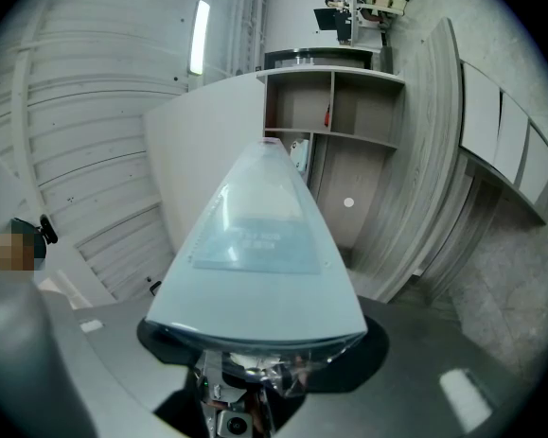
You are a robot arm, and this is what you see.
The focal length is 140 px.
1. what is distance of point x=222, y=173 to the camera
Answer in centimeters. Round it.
91 cm.
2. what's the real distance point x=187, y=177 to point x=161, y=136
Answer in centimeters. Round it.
53 cm.
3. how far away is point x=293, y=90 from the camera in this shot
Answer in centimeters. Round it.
54 cm.
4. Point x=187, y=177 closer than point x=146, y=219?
Yes.
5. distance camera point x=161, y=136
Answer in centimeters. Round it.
99 cm.
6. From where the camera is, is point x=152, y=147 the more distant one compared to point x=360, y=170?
Yes.
